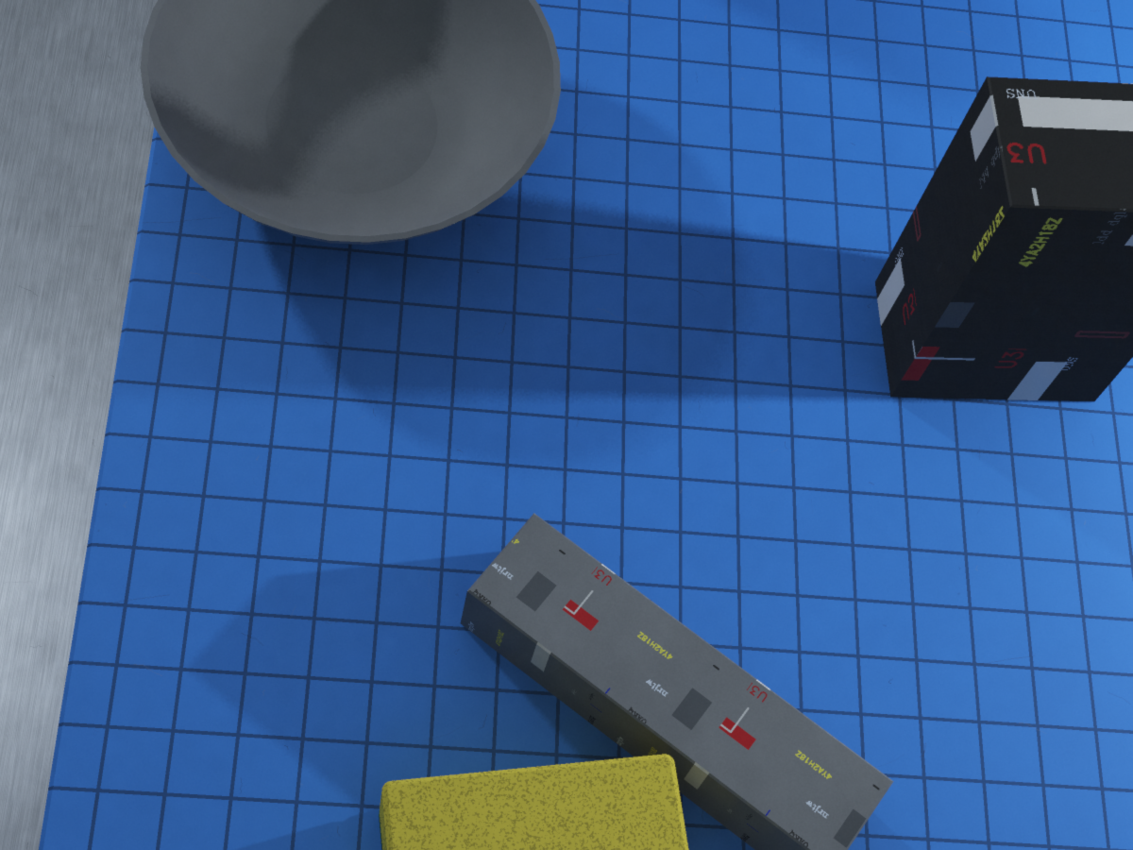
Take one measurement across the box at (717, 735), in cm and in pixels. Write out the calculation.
Actual size ≈ 17.3 cm
Opposite edges: (489, 565), (854, 838)
Size in the image = √((854 − 489)² + (838 − 565)²) = 456 px
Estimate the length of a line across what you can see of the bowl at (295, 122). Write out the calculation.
Actual size ≈ 17.3 cm
Opposite edges: (153, 122), (553, 122)
Size in the image = 553 − 153 = 400 px
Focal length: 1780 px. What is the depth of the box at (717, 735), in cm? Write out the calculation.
Depth = focal length × actual size ÷ size in the image = 1780 × 17.3 ÷ 456 = 67.5 cm
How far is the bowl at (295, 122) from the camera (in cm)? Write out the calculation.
Depth = focal length × actual size ÷ size in the image = 1780 × 17.3 ÷ 400 = 77.0 cm
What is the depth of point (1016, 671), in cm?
74.8
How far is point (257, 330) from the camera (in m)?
0.774
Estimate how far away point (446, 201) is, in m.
0.797
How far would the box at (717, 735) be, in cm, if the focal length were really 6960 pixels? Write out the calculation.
Depth = focal length × actual size ÷ size in the image = 6960 × 17.3 ÷ 456 = 264.1 cm
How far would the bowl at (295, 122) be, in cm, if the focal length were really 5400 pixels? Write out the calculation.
Depth = focal length × actual size ÷ size in the image = 5400 × 17.3 ÷ 400 = 233.6 cm
